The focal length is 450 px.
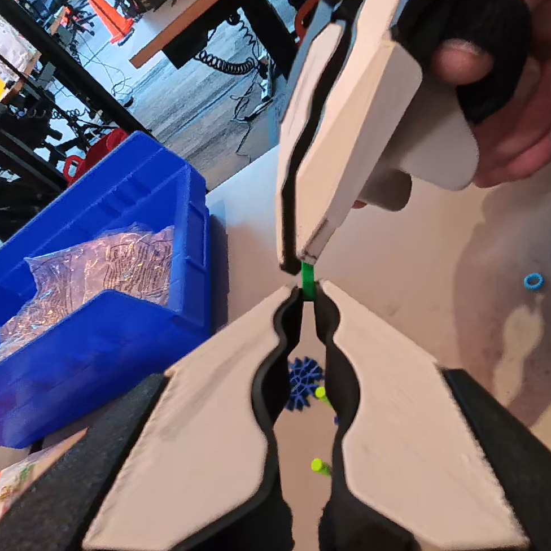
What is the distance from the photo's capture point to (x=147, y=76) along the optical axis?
4.130 metres

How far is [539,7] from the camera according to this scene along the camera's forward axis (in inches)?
6.57

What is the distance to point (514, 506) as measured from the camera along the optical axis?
0.201 feet

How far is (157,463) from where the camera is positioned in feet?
0.241

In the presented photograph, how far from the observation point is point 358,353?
3.88 inches

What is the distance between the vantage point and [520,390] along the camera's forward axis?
0.210 meters

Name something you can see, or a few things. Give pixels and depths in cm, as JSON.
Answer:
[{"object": "blue bin", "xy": [65, 350], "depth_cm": 36.0}]
